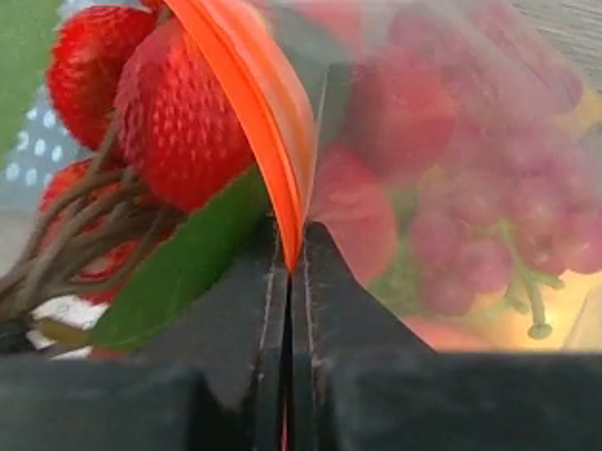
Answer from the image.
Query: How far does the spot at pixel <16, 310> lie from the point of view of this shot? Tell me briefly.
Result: In camera coordinates, the spot at pixel <16, 310> has a depth of 142 millimeters.
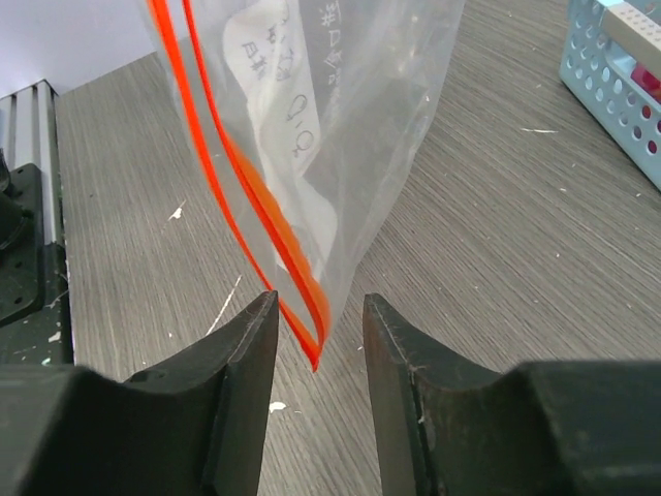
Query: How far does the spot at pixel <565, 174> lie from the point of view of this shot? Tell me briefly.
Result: In camera coordinates, the spot at pixel <565, 174> has a depth of 276 millimeters.
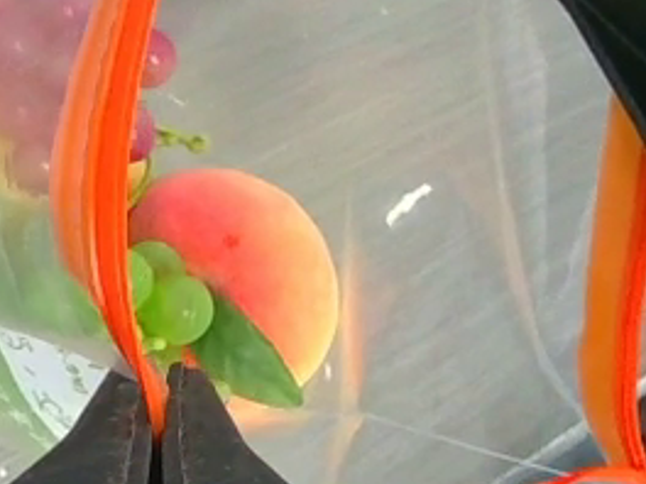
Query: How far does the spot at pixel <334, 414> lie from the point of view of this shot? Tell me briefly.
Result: In camera coordinates, the spot at pixel <334, 414> has a depth of 461 millimeters.
